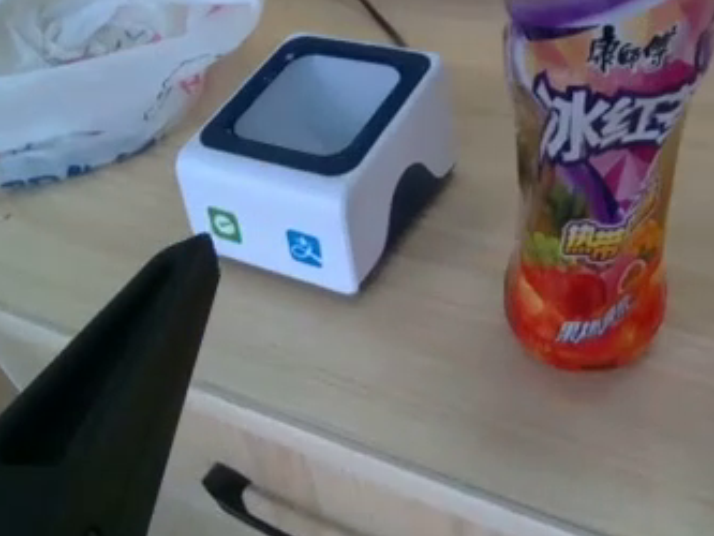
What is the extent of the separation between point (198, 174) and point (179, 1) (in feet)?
0.645

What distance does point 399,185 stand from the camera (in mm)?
321

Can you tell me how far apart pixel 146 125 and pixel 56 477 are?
14.93 inches

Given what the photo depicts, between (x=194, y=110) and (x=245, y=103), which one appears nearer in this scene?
(x=245, y=103)

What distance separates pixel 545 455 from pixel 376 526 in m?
0.093

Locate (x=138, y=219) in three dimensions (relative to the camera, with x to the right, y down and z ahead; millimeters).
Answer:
(-118, -26, 403)

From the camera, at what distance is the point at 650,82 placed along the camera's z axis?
17.7 cm

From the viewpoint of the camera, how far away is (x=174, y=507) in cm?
46.1

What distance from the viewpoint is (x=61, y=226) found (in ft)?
1.351

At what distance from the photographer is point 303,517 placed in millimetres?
342

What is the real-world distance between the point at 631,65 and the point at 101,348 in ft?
0.475

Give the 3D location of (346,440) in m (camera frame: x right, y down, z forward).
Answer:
(-0.003, 0.067, 0.274)

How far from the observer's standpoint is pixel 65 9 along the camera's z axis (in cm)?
58.7

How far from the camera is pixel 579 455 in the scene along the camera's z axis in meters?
0.248

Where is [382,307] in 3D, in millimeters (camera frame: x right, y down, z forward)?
(13, 18, 318)

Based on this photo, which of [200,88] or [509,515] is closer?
[509,515]

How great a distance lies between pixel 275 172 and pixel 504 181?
0.414ft

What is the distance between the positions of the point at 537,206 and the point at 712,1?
3.18 inches

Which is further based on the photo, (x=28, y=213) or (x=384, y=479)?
(x=28, y=213)

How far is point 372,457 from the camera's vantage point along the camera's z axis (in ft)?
0.871

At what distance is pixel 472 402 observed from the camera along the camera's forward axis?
0.274 m

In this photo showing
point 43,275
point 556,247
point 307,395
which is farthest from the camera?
point 43,275

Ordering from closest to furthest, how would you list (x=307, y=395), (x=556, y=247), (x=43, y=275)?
(x=556, y=247)
(x=307, y=395)
(x=43, y=275)
